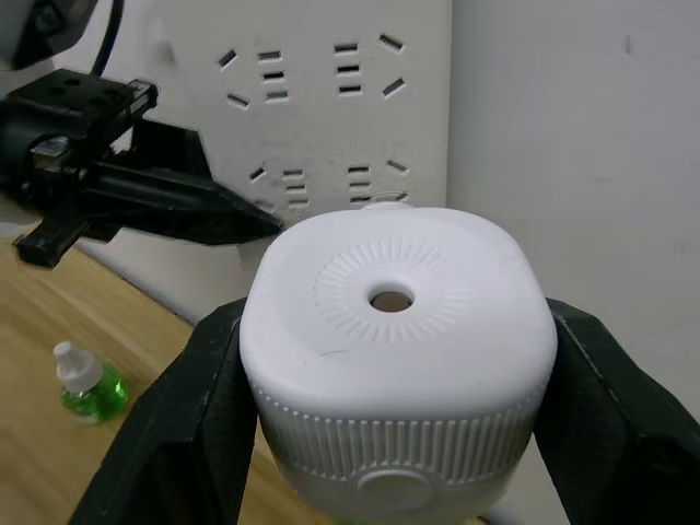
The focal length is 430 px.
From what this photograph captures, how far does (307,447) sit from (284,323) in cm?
2.1

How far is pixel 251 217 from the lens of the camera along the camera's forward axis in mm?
168

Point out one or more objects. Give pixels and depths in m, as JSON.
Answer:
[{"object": "mosquito repellent heater", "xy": [388, 317], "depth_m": 0.076}]

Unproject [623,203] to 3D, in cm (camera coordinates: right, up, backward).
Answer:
(9.3, 2.1, -14.4)

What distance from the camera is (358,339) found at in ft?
0.234

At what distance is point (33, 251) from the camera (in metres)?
0.140

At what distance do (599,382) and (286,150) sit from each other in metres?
0.131

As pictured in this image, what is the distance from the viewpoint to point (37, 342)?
1.350ft

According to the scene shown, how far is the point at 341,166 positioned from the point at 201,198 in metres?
0.055

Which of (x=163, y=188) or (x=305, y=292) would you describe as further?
(x=163, y=188)

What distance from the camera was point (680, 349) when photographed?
0.527 ft

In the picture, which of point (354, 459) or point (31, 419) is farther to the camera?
point (31, 419)

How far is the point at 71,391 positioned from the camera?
32.9 centimetres

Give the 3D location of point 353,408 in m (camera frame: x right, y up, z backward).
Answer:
(0.000, -0.021, -0.063)

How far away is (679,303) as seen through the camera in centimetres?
15.2

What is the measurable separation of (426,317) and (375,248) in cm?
2.2

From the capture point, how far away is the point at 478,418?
6.4 cm

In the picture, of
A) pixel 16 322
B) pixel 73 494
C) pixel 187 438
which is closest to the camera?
pixel 187 438
